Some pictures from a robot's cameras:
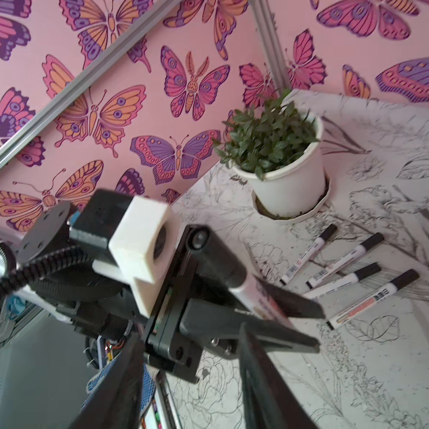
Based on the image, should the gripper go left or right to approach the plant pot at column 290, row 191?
Right.
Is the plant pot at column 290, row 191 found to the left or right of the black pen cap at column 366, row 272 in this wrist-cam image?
Left.
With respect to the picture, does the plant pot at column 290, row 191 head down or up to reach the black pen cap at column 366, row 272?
Down.
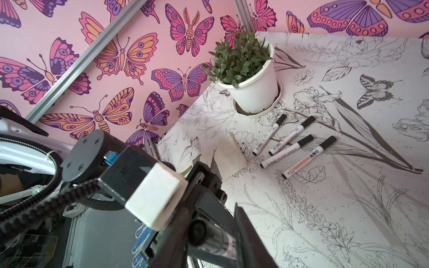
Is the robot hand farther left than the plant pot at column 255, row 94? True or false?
True.
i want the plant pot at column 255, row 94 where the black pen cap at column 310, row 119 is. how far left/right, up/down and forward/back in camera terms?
5.0 in right, 2.6 in down, 1.4 in back.
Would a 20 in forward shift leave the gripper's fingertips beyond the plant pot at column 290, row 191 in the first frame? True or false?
True.
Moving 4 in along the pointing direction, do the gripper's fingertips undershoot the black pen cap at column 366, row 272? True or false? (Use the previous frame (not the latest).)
True.
